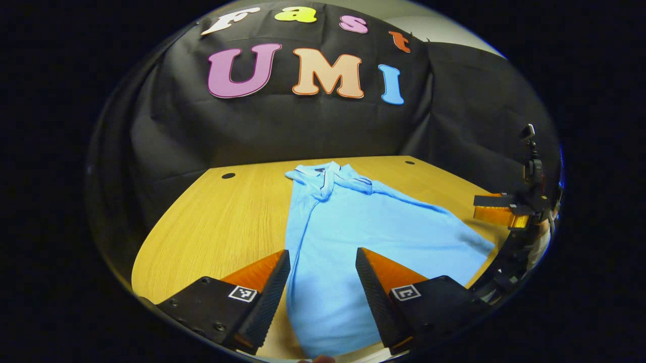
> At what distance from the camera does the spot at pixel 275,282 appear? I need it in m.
About 0.089 m from the camera.
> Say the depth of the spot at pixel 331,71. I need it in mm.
Somewhere near 527 mm.
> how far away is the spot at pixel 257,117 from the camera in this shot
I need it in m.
Somewhere near 0.554 m.
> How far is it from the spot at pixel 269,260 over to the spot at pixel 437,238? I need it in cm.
It's about 28.6 cm.
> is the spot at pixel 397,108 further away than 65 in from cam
No.
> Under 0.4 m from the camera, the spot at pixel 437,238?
Yes.
